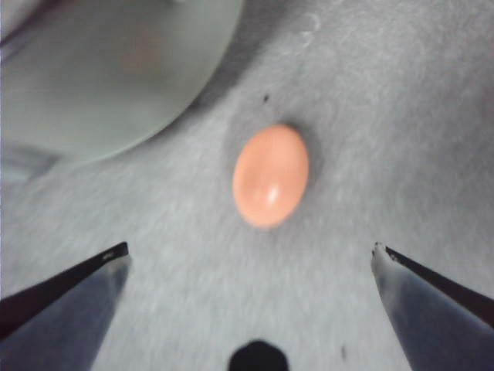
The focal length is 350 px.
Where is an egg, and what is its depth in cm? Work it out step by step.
Position in the image: (272, 168)
Opposite edges: (254, 225), (287, 125)
Size in the image = √((287 - 254)² + (225 - 125)²) = 105 px
Actual size ≈ 6.2 cm
Distance = focal length × actual size / size in the image = 350 × 6.2 / 105 = 20.7 cm
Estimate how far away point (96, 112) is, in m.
0.155
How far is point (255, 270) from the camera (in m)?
0.228
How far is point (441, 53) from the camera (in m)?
0.220
